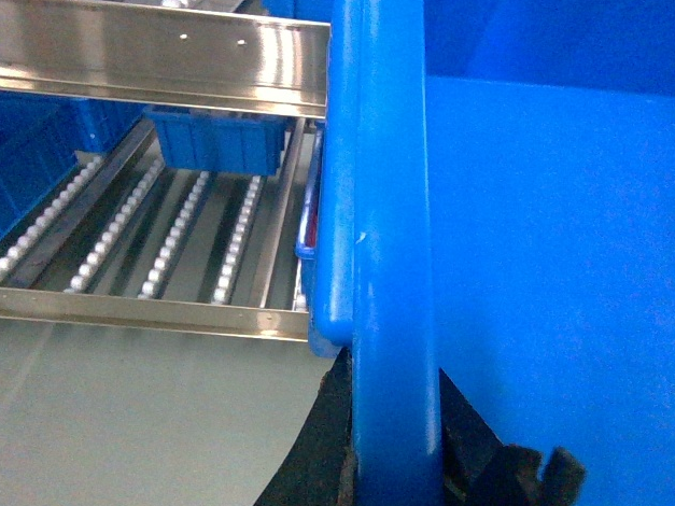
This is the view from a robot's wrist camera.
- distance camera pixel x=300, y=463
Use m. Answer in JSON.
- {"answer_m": 0.065}
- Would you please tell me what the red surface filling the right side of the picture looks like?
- It's actually blue, and looks smooth.
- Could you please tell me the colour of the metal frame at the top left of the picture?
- The metal frame is silver.
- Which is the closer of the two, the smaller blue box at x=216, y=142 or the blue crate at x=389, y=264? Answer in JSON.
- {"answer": "blue crate"}
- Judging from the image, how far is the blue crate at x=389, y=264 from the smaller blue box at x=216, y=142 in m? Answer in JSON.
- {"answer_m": 1.111}
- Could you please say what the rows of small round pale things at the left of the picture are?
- They look like strips of small rollers.
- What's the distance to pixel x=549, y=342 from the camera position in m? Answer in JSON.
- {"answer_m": 0.233}
